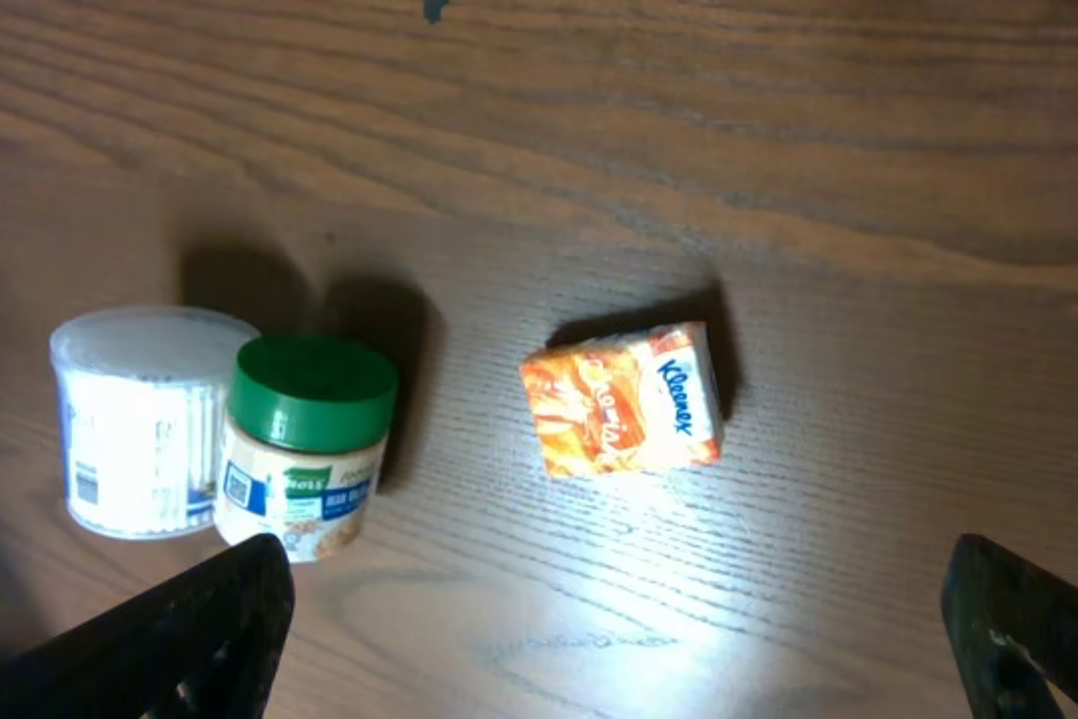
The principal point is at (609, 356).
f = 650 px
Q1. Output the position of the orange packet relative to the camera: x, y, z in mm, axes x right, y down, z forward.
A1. (5, 13, 246)

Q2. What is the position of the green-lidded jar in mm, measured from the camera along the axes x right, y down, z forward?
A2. (-117, 12, 260)

